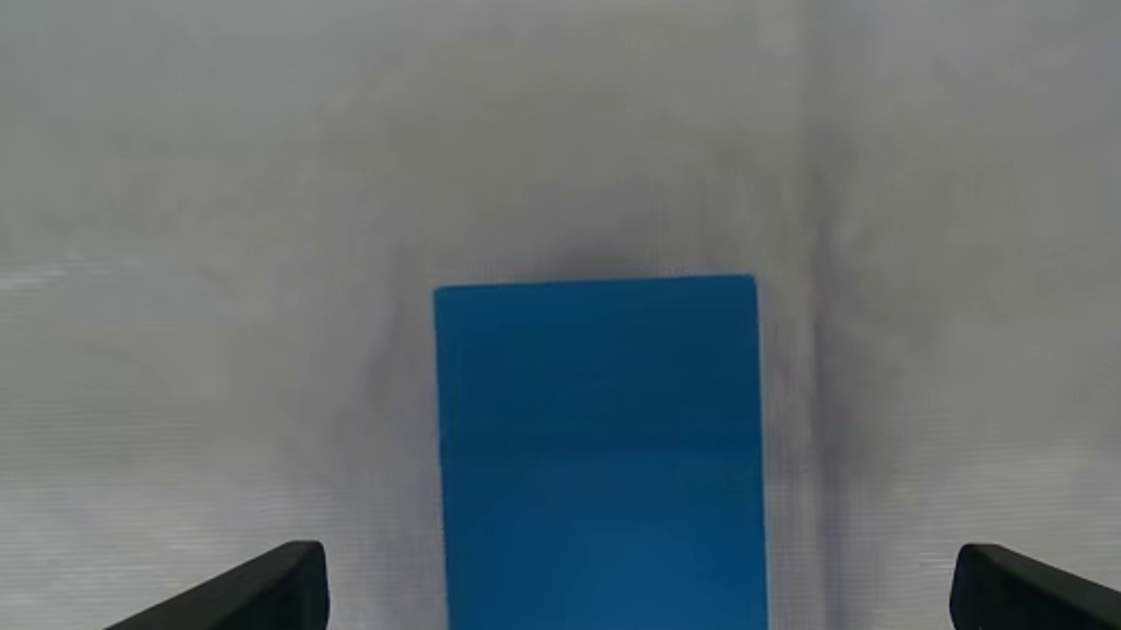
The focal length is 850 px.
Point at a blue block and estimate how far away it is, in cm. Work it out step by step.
Pixel: (596, 401)
Opposite edges: (448, 603), (765, 591)
Span in the image = sqrt((765 - 448)^2 + (603 - 591)^2) = 317 px
True span ≈ 3.9 cm
Distance from the camera = focal length * true span / span in the image = 850 * 3.9 / 317 = 10.5 cm
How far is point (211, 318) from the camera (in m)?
0.138
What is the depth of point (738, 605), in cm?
10.4
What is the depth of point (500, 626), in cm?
10.5
